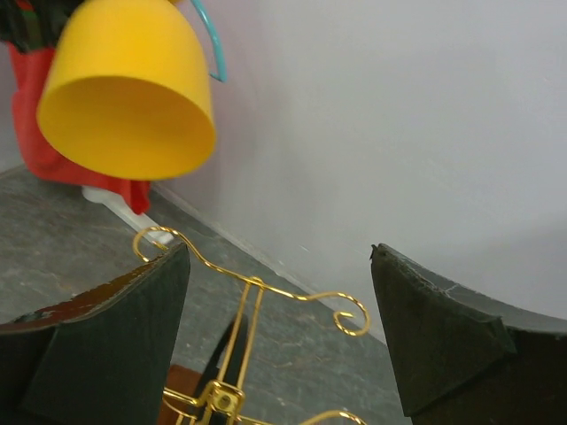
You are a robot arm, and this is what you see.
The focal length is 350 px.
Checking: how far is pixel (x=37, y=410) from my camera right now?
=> 0.062 m
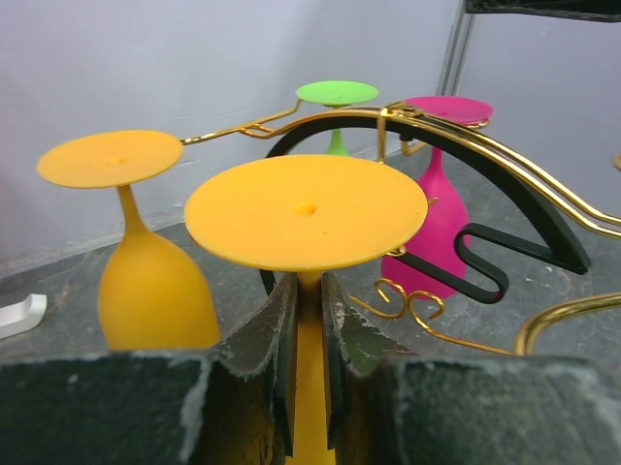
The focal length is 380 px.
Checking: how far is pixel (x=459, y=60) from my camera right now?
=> 0.790 m
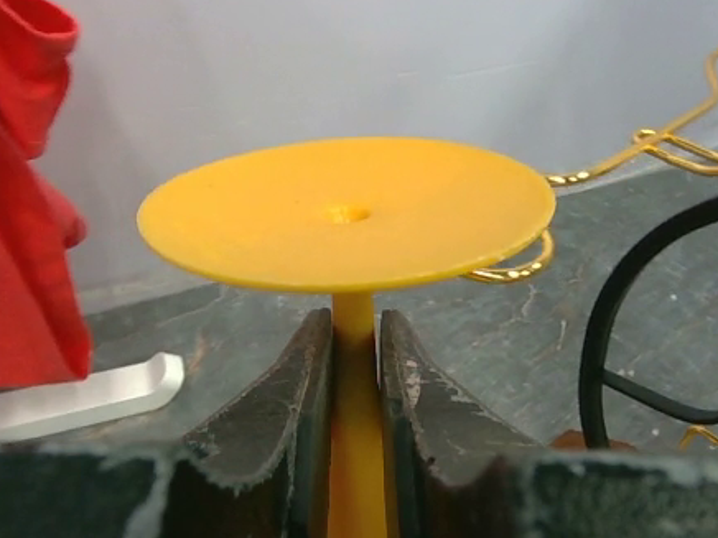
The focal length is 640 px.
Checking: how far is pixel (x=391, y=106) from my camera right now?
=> 0.512 m
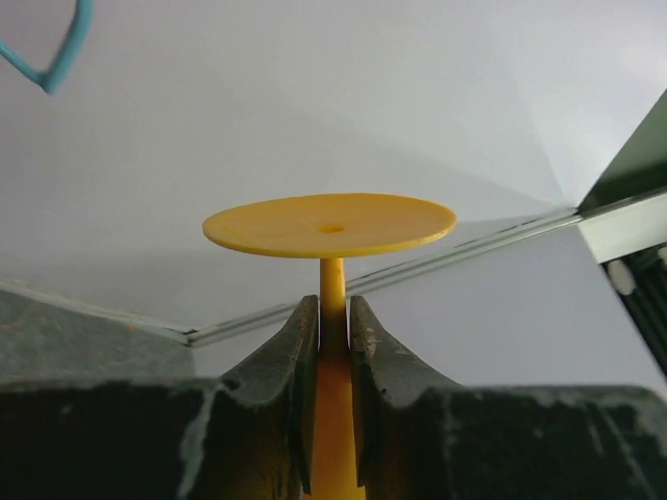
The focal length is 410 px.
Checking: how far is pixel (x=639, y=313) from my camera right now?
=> 2.122 m
